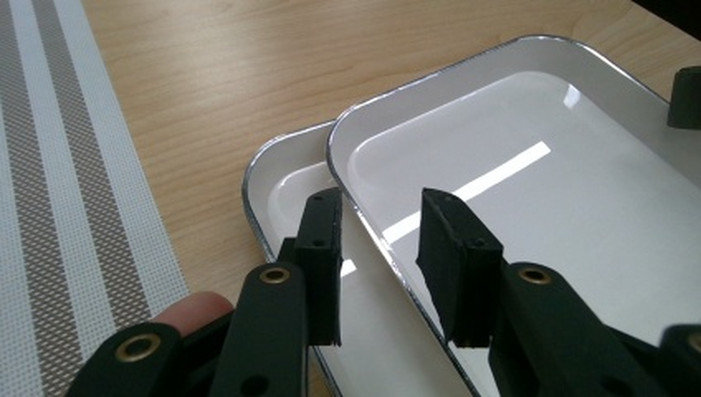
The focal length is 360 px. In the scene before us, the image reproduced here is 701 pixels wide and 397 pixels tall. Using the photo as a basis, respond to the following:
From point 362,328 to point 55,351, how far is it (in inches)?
4.08

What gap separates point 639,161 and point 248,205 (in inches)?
8.25

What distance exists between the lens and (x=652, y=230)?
0.18 m

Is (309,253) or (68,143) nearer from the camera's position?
(309,253)

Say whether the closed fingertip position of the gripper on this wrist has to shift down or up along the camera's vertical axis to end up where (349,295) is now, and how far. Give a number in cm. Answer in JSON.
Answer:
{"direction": "down", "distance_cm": 2.9}

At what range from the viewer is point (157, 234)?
14.6cm

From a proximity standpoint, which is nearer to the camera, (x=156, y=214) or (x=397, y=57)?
(x=156, y=214)

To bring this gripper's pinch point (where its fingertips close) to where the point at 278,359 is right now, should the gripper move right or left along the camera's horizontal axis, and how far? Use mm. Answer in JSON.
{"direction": "left", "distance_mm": 20}

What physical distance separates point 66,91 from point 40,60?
0.03m

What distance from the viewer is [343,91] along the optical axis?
0.22m

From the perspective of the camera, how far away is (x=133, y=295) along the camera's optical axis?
131 millimetres

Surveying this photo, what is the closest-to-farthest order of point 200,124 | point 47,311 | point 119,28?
point 47,311 → point 200,124 → point 119,28

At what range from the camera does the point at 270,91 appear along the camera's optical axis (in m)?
0.21

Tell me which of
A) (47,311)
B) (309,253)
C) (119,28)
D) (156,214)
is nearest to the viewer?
(309,253)

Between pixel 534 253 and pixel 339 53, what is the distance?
0.17 metres

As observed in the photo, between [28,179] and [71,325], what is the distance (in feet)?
0.24

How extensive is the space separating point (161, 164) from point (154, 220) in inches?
1.23

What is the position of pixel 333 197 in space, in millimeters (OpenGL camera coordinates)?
(-4, 0, -96)

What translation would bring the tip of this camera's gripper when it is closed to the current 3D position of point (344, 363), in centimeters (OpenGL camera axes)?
(-1.2, -5.2, -1.5)

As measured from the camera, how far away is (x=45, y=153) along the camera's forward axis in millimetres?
160

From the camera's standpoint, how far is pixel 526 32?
302mm

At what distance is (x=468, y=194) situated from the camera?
0.588ft

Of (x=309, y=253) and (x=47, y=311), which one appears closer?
(x=309, y=253)

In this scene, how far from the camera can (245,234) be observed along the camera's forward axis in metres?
0.15

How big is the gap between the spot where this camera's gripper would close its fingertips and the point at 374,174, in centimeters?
6.9

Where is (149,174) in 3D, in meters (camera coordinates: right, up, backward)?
(-0.091, 0.011, -0.162)

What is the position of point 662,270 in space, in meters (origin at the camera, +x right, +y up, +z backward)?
(0.146, -0.034, -0.166)
